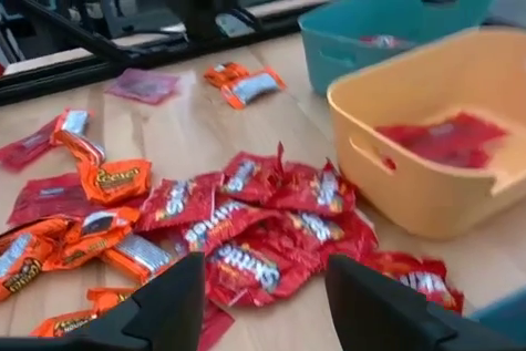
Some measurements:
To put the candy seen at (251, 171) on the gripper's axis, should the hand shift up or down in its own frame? down
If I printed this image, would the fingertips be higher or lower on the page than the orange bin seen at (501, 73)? lower
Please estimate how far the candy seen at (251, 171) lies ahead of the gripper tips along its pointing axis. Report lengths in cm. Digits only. 22.5
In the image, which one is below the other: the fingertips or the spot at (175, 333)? the spot at (175, 333)
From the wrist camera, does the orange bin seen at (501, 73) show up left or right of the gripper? right
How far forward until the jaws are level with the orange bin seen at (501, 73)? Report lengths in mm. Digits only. 263
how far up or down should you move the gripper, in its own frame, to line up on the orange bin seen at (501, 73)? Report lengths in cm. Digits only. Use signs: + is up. 5.0
